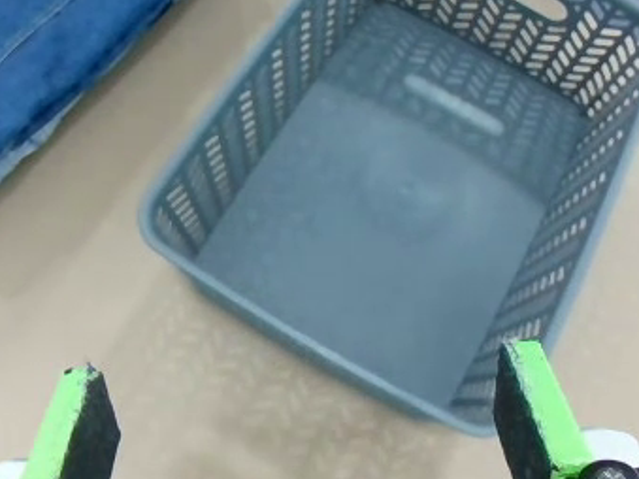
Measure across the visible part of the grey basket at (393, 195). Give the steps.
Physical size ≈ 22.1 cm
Edge pixels: (258, 49), (590, 253)
Size in pixels = √((590 − 258)² + (253 − 49)²) = 390 px
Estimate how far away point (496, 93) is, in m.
0.528
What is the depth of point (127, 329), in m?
0.446
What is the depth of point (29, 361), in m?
0.432
